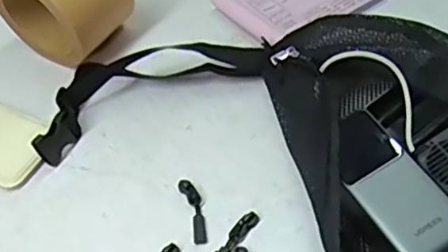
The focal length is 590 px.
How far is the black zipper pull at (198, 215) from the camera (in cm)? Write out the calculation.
Edge pixels: (186, 179), (204, 244)
Physical size ~ 5.3 cm
Size in the image = sqrt((204 - 186)**2 + (244 - 179)**2) = 67 px
Distance from the camera = focal length * physical size / size in the image = 590 * 5.3 / 67 = 46.7 cm
